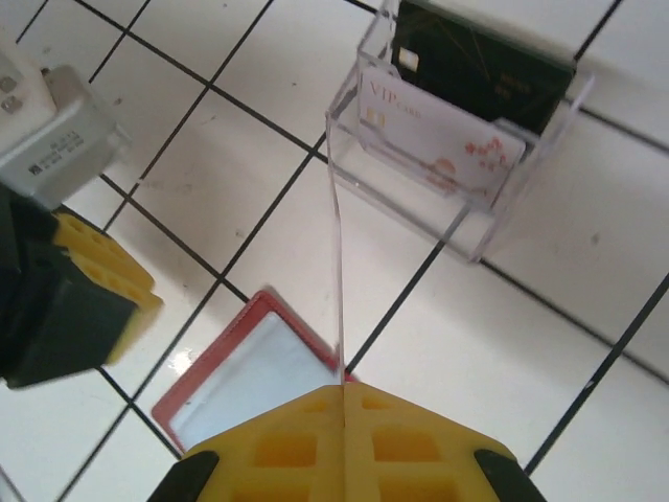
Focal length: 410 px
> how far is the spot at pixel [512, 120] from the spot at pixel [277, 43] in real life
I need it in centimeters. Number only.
17.5
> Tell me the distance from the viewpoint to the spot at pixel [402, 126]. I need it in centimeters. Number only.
21.4
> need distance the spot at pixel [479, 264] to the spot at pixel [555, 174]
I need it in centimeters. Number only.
6.4
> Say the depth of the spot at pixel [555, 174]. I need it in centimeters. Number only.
22.3
